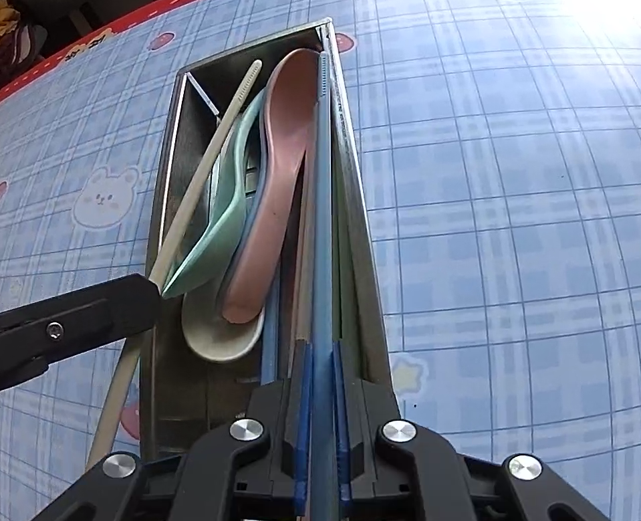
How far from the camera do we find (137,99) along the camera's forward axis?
0.294 metres

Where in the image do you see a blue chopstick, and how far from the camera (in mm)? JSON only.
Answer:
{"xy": [323, 229], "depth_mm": 139}

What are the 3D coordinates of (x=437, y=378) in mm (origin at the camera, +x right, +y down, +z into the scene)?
(47, 48, 156)

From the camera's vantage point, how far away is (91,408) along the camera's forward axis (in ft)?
0.649

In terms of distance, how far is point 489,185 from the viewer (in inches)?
7.08

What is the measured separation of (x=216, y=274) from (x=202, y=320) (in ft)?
0.071

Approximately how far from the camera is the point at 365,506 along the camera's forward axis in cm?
6.8

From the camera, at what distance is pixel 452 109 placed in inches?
7.95

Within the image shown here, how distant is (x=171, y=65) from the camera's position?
0.298 metres

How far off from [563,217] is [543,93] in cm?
7.7

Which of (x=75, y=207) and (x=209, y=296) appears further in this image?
(x=75, y=207)

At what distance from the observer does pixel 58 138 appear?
31.8cm

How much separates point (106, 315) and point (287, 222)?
0.301ft

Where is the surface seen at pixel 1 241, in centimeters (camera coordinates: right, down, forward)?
(-28.9, -1.4, 29.0)

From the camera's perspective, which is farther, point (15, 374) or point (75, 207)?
point (75, 207)

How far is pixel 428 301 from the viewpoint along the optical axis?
0.169 meters

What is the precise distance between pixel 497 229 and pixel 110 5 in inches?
49.28

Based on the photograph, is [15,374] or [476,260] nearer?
[15,374]
